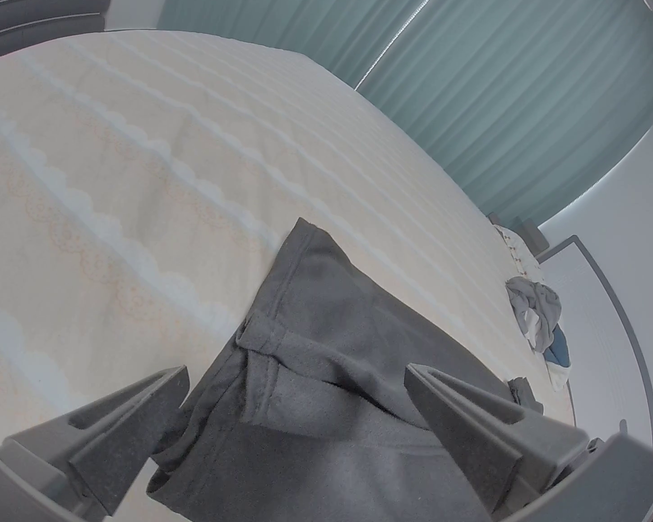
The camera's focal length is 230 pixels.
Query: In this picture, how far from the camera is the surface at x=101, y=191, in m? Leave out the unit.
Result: 0.102
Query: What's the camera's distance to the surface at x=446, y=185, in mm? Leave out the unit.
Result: 901
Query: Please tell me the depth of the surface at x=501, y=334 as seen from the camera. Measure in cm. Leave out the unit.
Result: 39.8
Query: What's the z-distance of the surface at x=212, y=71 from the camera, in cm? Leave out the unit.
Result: 27.1
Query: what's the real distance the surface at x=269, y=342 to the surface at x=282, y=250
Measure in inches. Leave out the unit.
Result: 2.6
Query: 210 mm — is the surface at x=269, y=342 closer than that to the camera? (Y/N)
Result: Y
